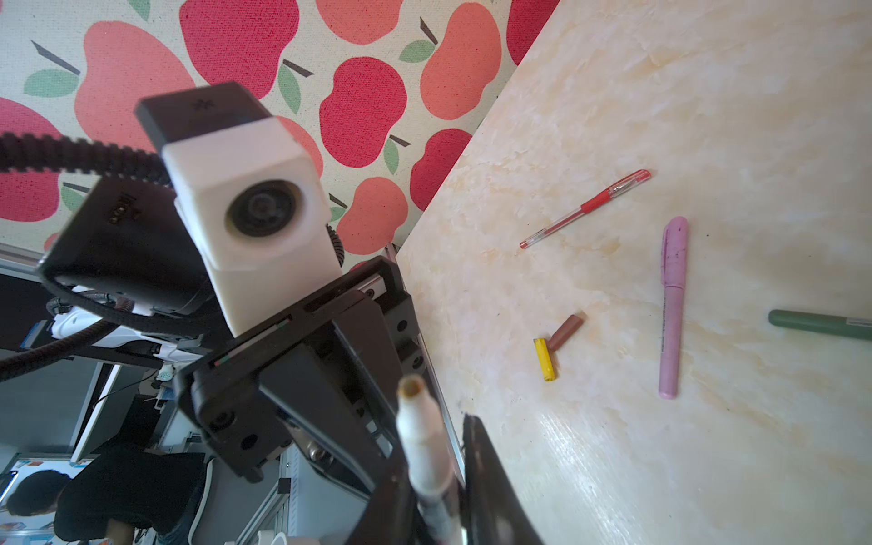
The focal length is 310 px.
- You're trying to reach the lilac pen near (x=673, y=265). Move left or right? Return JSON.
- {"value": "right"}
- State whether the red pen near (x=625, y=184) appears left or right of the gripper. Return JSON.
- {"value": "right"}
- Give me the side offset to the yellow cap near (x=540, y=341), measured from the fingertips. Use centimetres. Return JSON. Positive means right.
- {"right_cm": 10.7}
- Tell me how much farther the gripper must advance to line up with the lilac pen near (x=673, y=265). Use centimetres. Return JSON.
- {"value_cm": 15.6}
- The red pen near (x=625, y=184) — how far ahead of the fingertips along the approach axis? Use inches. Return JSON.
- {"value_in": 9.7}
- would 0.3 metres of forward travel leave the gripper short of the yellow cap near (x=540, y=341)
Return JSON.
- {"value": false}
